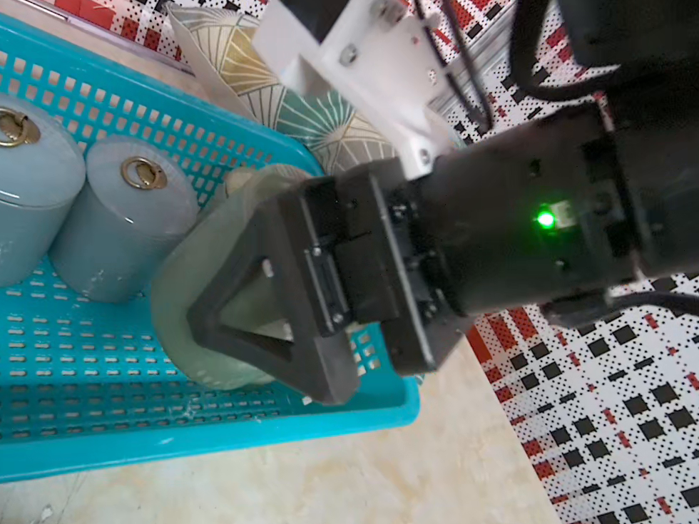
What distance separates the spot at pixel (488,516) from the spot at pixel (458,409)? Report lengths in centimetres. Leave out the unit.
12.1
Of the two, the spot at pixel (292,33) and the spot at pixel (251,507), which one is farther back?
spot at pixel (251,507)
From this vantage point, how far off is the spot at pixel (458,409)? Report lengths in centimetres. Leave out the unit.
63.3
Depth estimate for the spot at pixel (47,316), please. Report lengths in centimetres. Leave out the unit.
29.1
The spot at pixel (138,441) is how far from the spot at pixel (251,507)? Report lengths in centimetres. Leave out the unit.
17.5
